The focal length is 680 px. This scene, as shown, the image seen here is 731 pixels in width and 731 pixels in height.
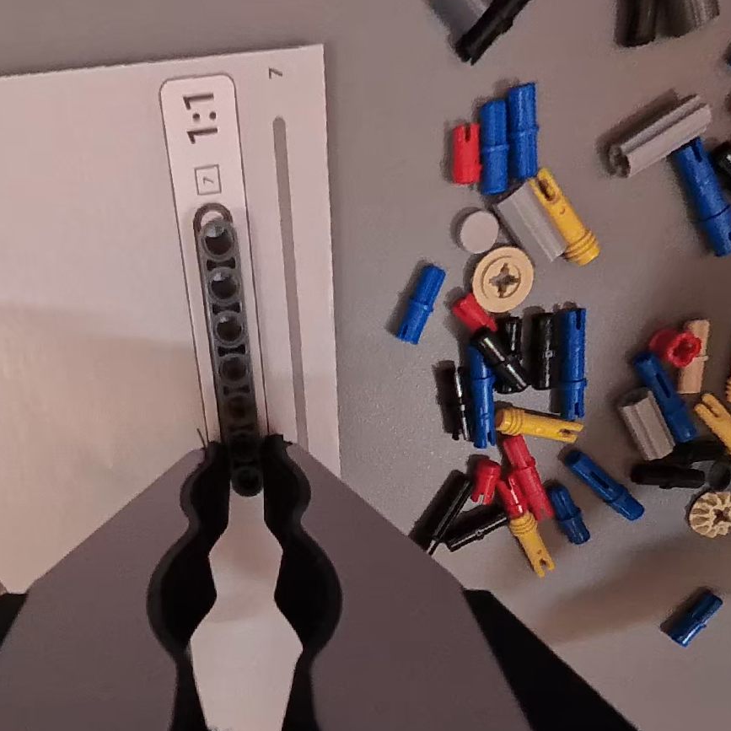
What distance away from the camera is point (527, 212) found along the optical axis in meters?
0.151

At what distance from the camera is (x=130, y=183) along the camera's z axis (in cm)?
13.5

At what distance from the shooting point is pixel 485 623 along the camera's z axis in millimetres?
89

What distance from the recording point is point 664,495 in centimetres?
18.0

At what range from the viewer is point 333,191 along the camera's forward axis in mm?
148

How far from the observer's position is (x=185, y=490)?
4.43 inches

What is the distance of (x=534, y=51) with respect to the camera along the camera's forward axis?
6.00 inches
